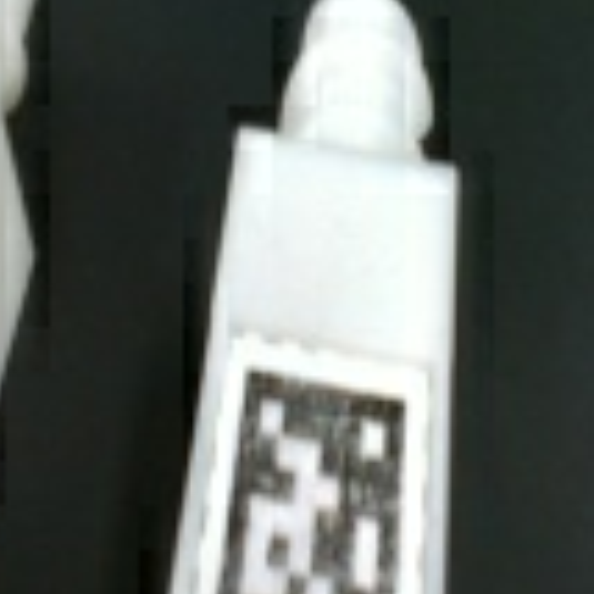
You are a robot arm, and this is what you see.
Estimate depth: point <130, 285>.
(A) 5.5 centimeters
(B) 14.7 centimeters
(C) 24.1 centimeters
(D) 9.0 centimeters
(B) 14.7 centimeters
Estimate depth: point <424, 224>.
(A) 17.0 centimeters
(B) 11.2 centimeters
(B) 11.2 centimeters
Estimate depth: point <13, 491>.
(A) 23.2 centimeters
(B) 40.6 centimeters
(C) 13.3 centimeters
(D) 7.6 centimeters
(C) 13.3 centimeters
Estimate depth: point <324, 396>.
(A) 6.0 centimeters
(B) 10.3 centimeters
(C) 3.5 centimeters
(B) 10.3 centimeters
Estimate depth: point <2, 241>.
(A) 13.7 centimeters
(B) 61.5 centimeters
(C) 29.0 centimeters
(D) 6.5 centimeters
(A) 13.7 centimeters
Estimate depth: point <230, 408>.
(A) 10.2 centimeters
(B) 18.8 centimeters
(A) 10.2 centimeters
